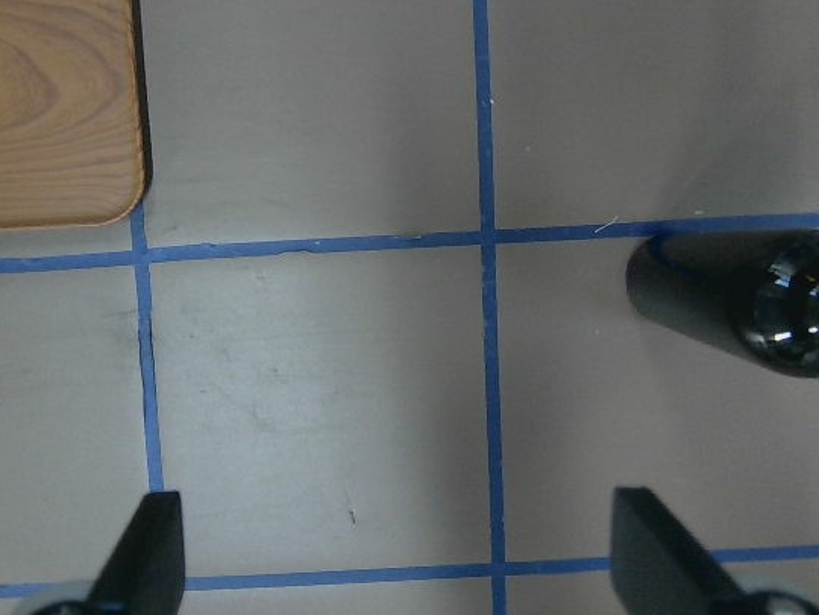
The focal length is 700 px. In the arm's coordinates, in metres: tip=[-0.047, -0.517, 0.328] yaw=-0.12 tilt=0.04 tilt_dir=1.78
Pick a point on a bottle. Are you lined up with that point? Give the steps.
Bottle: pixel (739, 292)
Where the gripper would land: (362, 302)
Gap right in the image ≈ 0.186 m
Gap up in the image ≈ 0.023 m
Image right, in the arm's axes = (cos(yaw), sin(yaw)) = (cos(-0.12), sin(-0.12)) = (0.993, -0.120)
Image up, in the arm's axes = (-sin(yaw), cos(yaw)) = (0.120, 0.993)
Move = gap right · image right + gap up · image up = 0.186 · (0.993, -0.120) + 0.023 · (0.120, 0.993) = (0.187, 0.001) m
New position = tip + move = (-0.047, -0.517) + (0.187, 0.001) = (0.140, -0.516) m
Distance to move = √(0.187² + 0.001²) = 0.187 m
Lined up (within 0.02 m)? 0.187 ≥ 0.02, so no
